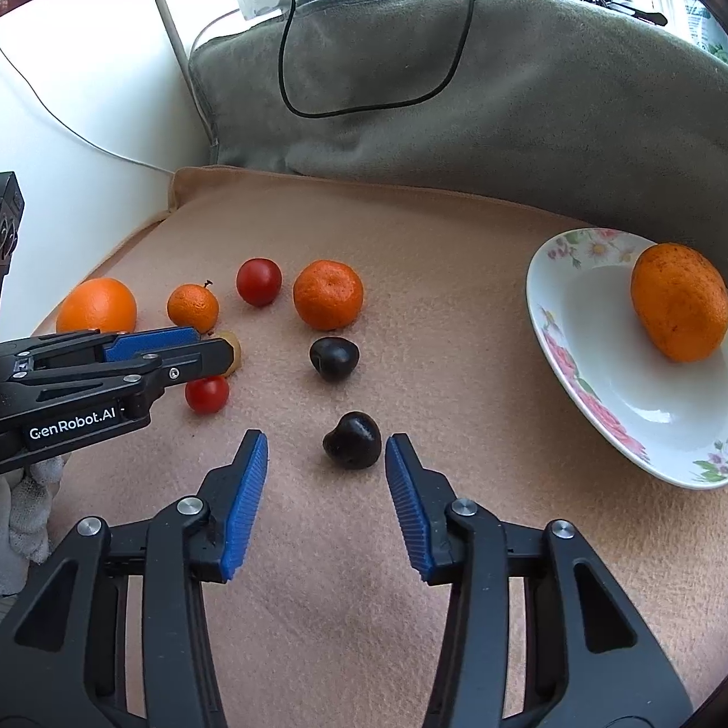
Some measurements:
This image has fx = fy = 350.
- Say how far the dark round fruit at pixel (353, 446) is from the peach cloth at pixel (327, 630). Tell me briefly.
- Looks like 0.078 metres.
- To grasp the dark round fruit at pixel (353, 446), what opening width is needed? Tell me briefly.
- Just about 0.024 metres.
